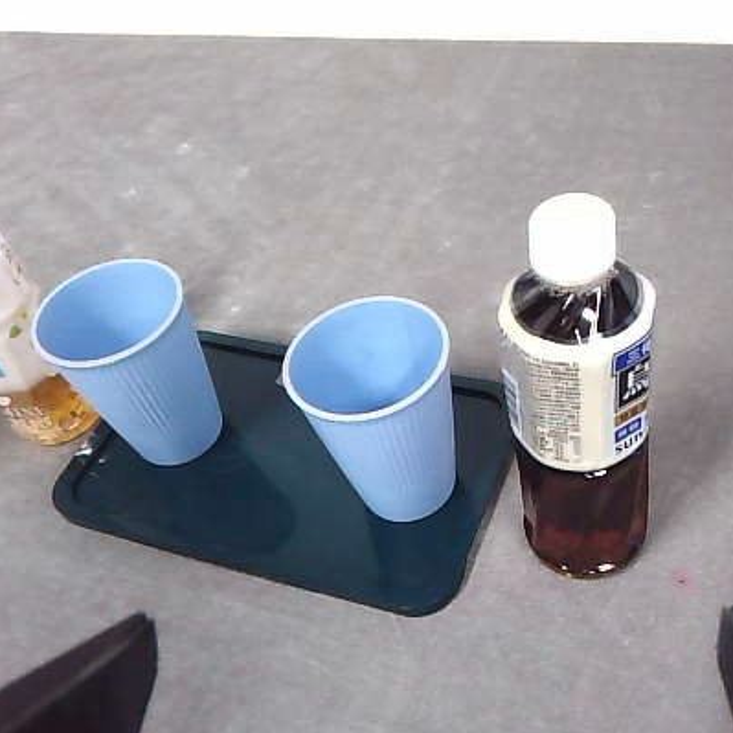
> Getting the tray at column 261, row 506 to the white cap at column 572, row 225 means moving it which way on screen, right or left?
right
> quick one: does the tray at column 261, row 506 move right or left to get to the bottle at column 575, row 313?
right
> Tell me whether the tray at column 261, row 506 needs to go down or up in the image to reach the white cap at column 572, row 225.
up
